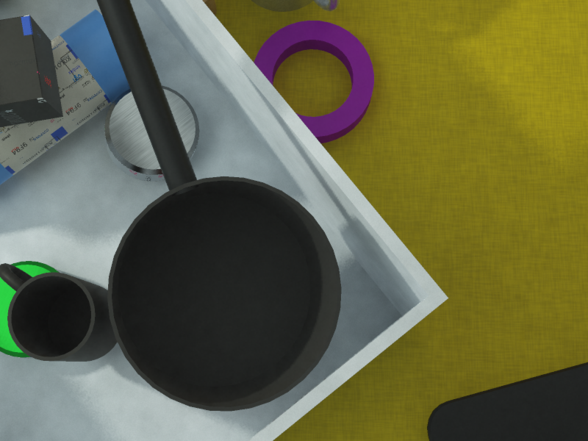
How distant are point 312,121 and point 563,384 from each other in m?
0.327

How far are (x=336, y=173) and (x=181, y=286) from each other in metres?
0.165

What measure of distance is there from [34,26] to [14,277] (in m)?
0.202

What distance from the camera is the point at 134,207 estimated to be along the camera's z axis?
840 millimetres

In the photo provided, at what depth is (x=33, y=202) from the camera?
841 millimetres

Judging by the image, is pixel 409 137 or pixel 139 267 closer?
pixel 139 267

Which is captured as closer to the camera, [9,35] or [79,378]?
[9,35]

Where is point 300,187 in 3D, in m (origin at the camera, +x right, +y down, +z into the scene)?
(0.006, -0.030, 0.831)

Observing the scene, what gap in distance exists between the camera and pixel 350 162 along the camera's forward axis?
851 mm

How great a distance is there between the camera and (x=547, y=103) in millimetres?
862

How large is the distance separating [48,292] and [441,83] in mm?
412

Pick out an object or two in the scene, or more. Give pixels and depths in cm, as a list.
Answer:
- pot (214,268): 74.2 cm

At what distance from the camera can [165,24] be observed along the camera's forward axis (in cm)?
87.5

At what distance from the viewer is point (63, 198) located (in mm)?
842

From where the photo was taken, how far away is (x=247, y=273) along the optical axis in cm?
74.6

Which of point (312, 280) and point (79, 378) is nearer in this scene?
point (312, 280)

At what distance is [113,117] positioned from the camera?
2.644 ft

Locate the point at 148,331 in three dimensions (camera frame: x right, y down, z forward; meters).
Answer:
(-0.118, 0.090, 0.730)
